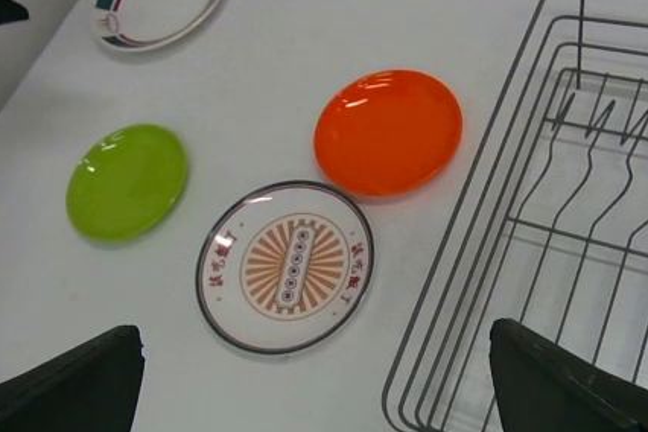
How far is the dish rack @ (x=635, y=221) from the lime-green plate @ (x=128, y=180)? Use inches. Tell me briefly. A string stretched from the dish rack @ (x=635, y=221) to the lime-green plate @ (x=128, y=180) would measure 20.6 in.
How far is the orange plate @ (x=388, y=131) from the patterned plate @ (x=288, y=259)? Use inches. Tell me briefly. A string stretched from the orange plate @ (x=388, y=131) to the patterned plate @ (x=288, y=259) would measure 6.5 in.
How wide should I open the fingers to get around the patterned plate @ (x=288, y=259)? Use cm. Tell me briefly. The physical width of the patterned plate @ (x=288, y=259) comes out to 18.0 cm.
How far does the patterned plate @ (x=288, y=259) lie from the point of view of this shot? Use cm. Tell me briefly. The distance between the lens and the patterned plate @ (x=288, y=259) is 58.8 cm.
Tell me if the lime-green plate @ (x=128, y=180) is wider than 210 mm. no
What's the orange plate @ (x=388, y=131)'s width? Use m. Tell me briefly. To fit around the orange plate @ (x=388, y=131), the fingers should spread 0.148 m.
